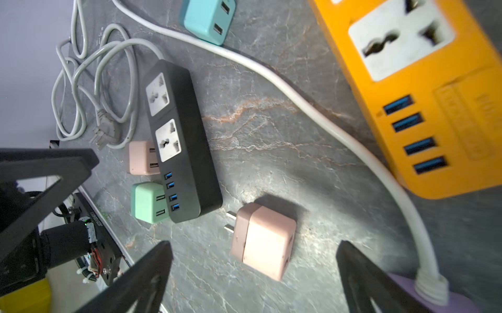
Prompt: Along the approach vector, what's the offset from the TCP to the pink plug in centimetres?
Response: roughly 2.9 centimeters

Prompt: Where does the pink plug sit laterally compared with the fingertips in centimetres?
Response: 1.0 centimeters right

